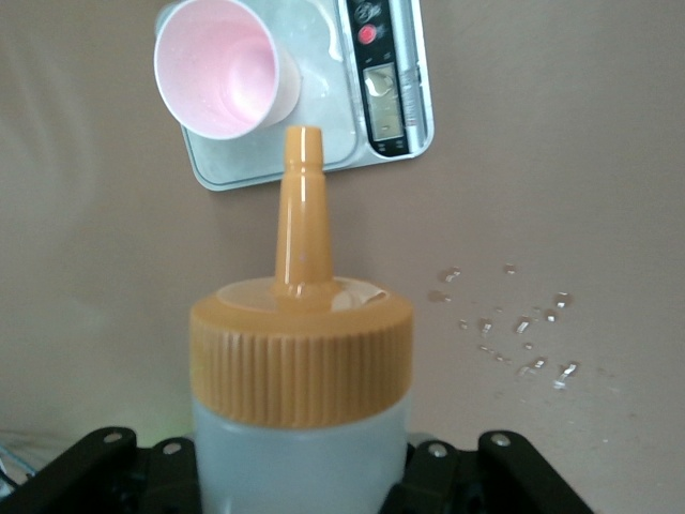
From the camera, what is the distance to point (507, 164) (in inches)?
13.27

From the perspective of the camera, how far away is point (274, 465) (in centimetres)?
8.5

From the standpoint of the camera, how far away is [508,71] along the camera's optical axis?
1.040ft

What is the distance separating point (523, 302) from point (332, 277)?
0.172m

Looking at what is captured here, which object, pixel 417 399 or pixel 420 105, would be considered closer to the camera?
pixel 420 105

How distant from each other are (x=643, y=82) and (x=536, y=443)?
1.092ft

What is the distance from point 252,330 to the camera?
79 mm

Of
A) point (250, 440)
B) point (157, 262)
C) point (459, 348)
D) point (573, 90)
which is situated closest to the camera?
point (250, 440)

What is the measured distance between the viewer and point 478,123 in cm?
33.2

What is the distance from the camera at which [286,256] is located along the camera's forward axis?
0.315 meters

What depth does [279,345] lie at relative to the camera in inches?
3.05

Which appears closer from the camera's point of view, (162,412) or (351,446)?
(351,446)

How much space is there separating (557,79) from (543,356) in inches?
9.33

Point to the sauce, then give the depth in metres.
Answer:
(302, 386), 0.080 metres

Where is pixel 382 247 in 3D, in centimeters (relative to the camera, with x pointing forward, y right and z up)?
(37.7, 3.4, 1.0)

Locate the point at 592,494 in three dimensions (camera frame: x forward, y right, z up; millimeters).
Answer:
(414, 249, -238)

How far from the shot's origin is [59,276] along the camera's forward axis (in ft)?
1.474

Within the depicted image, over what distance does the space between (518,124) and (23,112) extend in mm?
457
